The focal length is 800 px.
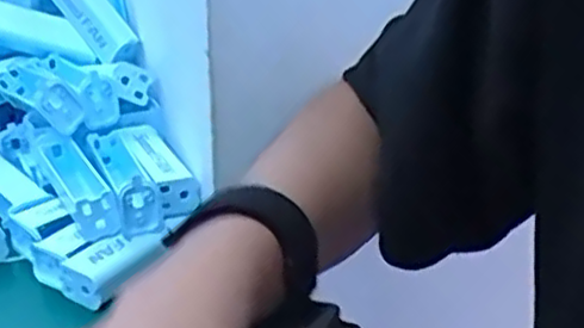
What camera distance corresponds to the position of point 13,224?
0.541 m

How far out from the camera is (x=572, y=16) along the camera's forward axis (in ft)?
0.902

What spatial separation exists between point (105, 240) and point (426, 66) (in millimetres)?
257

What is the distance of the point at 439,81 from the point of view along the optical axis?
0.337m

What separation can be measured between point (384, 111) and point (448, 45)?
47mm

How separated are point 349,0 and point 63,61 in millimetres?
243

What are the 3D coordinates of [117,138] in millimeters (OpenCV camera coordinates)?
(-132, -19, 597)

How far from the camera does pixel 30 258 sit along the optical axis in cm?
52.6

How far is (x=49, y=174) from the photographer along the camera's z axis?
588 mm

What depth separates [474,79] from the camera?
330mm

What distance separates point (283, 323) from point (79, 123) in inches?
12.34

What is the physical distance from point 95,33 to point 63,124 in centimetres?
12.4

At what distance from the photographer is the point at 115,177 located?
60.6cm

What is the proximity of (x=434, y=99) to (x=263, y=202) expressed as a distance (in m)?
0.083

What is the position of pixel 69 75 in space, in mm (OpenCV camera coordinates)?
(-190, -75, 677)

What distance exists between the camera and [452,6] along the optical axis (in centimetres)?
32.9

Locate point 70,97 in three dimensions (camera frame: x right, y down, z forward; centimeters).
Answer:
(-15.9, -4.8, 57.0)

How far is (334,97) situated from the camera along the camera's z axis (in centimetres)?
41.6
